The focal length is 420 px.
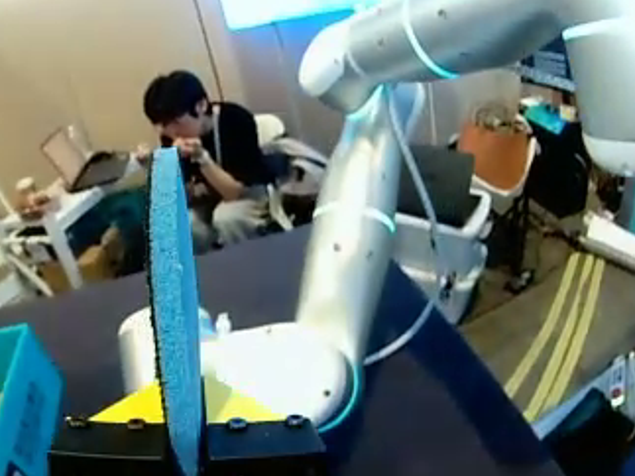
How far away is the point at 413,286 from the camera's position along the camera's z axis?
0.742m

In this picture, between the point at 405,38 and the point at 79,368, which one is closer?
the point at 405,38

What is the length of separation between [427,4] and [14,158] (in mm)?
2439

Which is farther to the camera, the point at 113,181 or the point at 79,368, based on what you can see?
the point at 113,181

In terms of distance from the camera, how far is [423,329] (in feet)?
2.136

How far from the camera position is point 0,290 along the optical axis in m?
1.837

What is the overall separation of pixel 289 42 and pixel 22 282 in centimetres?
174.1

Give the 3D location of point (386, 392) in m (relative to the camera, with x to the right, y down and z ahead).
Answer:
(0.107, 0.213, 0.557)

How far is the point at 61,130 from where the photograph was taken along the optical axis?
1.638 m

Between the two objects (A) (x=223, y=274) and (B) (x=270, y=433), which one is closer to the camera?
(B) (x=270, y=433)

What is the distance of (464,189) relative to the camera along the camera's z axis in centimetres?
143.9

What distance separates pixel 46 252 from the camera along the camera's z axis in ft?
4.516

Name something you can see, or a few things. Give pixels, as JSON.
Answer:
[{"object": "insole", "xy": [175, 307]}]

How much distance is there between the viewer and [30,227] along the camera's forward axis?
1.362m

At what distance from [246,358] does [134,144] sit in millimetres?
1995

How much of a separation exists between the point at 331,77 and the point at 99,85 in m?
1.858

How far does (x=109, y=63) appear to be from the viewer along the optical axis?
179.0 centimetres

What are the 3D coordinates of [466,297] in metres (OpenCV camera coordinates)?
(0.607, 0.234, 1.577)
